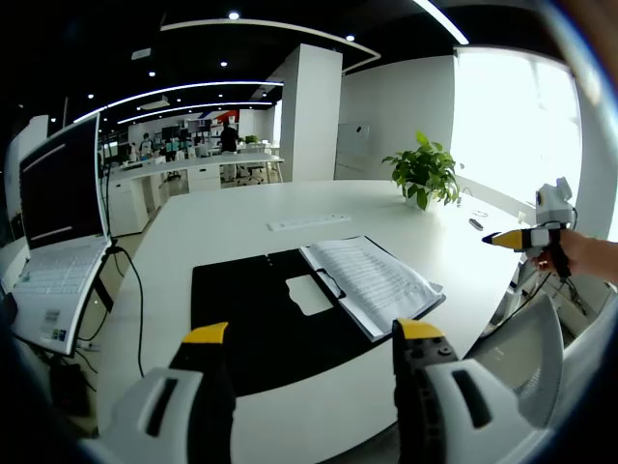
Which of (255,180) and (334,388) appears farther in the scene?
(255,180)

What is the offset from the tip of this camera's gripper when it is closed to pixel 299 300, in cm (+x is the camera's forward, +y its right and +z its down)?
(24.8, -2.5, 6.8)

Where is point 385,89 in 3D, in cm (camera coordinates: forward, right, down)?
(260.5, 123.5, -236.8)

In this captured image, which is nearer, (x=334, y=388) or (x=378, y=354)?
(x=334, y=388)

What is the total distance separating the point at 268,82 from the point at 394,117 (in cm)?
348.2

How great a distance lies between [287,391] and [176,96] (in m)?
7.005

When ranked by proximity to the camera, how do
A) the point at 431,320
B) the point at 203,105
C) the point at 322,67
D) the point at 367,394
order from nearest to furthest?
the point at 367,394, the point at 431,320, the point at 322,67, the point at 203,105

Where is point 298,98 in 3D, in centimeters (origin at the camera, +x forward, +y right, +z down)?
(244.4, -17.8, -190.6)

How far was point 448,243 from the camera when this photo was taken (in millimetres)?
606

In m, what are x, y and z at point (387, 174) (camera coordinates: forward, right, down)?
(2.956, 1.199, -0.906)

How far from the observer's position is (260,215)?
73.0 centimetres

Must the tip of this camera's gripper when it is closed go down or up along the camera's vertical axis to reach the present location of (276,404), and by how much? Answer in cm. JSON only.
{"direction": "down", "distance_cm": 16.0}

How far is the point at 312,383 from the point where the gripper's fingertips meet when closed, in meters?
0.178

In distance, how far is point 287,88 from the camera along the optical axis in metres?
2.641

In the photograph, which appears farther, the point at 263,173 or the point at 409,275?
the point at 263,173

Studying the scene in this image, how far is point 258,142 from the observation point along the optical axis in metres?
4.790

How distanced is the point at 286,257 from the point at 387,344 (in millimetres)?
308

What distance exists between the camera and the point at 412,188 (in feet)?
2.777

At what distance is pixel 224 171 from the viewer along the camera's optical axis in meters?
4.130

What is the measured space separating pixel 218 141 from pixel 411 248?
16.200ft

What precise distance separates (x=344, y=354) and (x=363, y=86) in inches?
161.40

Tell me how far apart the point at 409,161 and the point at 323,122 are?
2.350 metres

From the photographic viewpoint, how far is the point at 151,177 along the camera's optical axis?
7.524ft

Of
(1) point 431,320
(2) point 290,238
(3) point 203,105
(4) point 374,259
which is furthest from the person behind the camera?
(3) point 203,105

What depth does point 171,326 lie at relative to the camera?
267 mm

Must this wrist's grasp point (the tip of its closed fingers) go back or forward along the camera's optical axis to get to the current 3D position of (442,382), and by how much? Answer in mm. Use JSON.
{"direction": "back", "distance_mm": 71}

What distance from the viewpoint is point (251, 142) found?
187.92 inches
